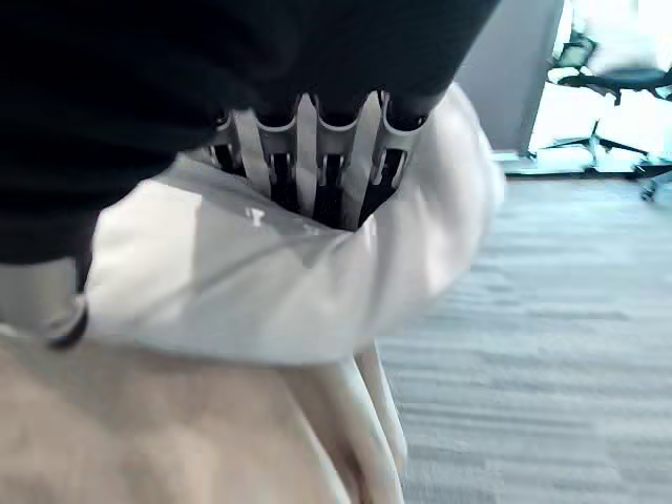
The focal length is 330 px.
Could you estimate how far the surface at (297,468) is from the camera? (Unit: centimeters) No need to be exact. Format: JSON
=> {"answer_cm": 12}
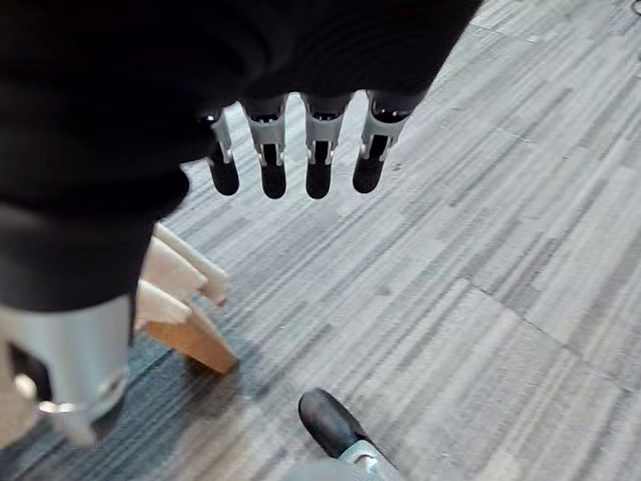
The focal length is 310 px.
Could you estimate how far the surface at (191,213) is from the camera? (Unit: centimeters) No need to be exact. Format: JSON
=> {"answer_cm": 74}
